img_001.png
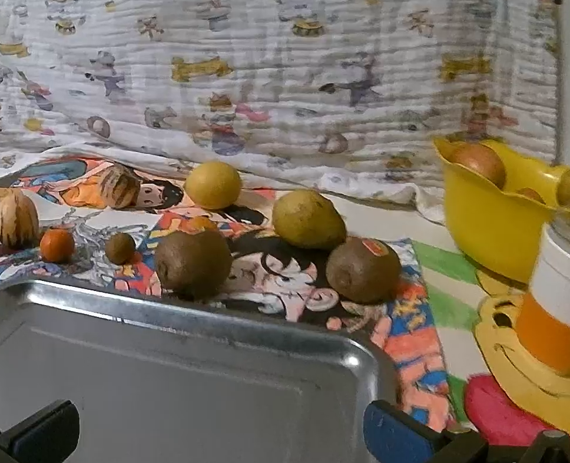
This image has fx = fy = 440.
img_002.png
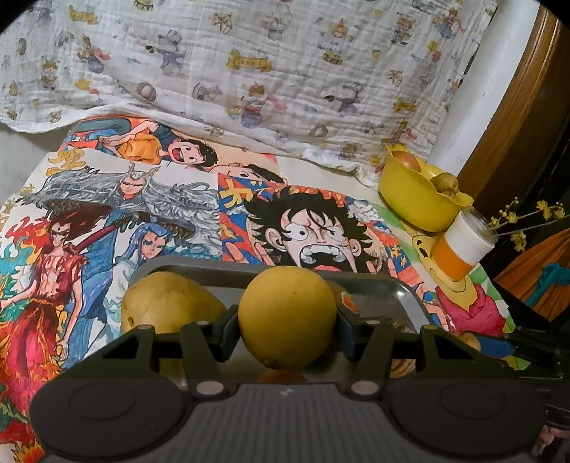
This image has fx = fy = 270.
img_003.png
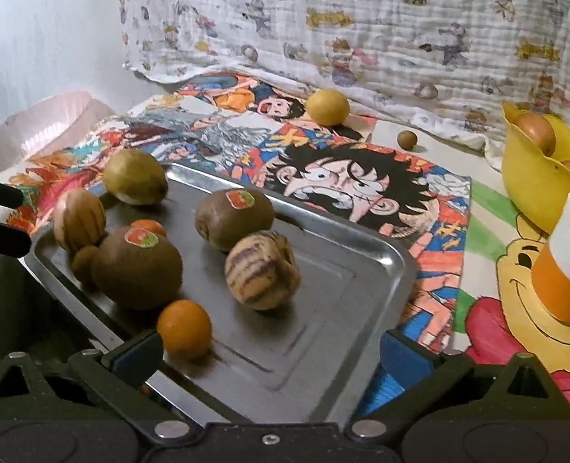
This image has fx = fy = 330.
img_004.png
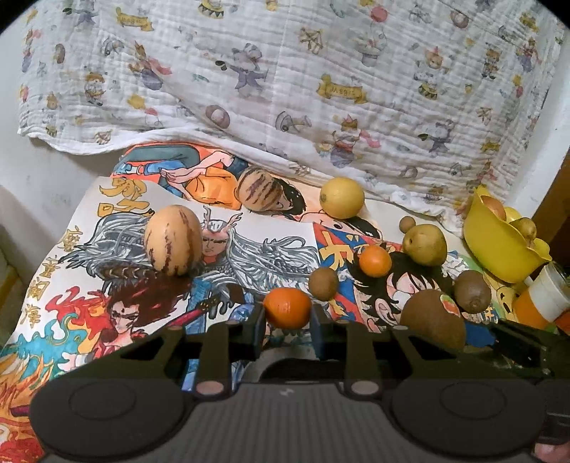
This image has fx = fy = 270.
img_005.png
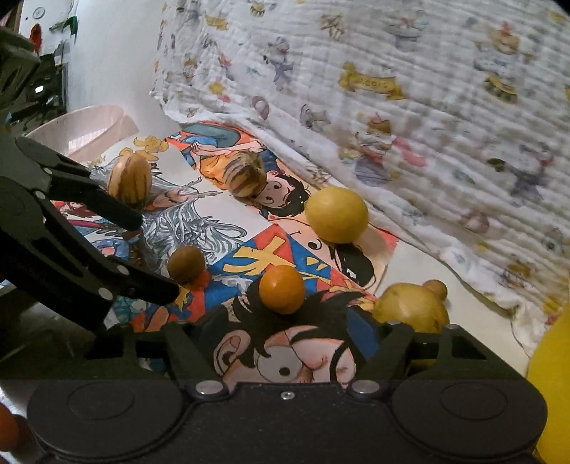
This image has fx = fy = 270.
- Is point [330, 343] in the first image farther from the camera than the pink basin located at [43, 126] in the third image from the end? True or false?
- False
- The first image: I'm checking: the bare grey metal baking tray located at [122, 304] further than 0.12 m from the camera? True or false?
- True
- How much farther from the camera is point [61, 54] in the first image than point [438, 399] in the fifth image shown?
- 0.473 m
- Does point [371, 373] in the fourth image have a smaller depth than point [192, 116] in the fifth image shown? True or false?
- True
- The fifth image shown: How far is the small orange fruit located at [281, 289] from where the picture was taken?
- About 0.183 m
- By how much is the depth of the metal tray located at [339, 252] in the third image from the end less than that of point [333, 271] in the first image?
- 0.071 m
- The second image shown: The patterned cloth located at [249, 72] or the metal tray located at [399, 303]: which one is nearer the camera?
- The metal tray
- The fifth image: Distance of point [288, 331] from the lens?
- About 0.186 m
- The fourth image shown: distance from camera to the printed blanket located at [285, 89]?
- About 0.292 m
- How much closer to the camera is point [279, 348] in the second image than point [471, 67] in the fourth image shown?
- 0.140 m
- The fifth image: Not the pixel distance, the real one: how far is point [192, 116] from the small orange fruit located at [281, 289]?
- About 0.419 m
